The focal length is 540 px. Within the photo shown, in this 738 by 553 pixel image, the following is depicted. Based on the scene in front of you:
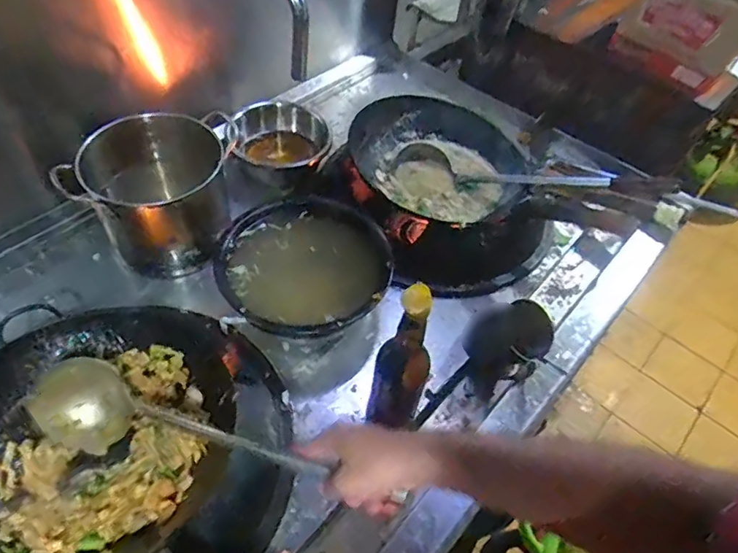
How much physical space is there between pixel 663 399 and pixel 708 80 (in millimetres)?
944

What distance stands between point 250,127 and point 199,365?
1.734 feet

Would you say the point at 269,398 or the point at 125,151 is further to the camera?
the point at 125,151

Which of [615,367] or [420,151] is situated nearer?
[420,151]

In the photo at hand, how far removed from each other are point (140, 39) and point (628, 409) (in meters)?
1.683

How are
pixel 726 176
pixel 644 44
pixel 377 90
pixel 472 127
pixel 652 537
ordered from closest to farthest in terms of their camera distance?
pixel 652 537 → pixel 472 127 → pixel 644 44 → pixel 377 90 → pixel 726 176

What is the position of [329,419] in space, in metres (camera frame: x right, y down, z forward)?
(-0.058, 0.211, 0.795)

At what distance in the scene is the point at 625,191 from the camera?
1.036 metres

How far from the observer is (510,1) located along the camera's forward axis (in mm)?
1333

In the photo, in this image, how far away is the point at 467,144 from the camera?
1.142 metres

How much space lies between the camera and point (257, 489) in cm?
67.3

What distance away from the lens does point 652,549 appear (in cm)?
38.9

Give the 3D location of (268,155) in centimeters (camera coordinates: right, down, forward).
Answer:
(-20.6, -24.9, 109.9)

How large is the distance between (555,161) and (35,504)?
3.726ft

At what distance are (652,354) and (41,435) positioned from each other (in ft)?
5.392

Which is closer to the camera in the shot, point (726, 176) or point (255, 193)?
point (255, 193)

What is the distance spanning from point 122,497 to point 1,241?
52.9 centimetres

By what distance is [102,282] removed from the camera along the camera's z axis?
2.973 feet

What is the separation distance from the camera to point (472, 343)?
2.955ft

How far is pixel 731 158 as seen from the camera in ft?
6.303

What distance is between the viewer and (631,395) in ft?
5.347

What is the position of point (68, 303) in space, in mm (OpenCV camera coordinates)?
(-492, 44, 873)

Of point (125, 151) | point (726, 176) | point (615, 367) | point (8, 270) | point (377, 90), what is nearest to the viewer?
point (8, 270)
